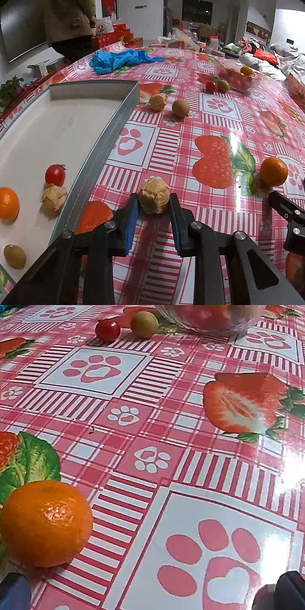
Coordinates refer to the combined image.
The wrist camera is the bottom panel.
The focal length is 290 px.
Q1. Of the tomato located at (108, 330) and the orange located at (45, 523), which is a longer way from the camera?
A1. The tomato

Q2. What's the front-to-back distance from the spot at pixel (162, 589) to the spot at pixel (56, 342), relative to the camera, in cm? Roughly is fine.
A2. 15 centimetres

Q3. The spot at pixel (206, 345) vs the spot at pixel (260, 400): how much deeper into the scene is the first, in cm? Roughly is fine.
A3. 6 centimetres

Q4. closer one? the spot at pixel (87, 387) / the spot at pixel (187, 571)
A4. The spot at pixel (187, 571)

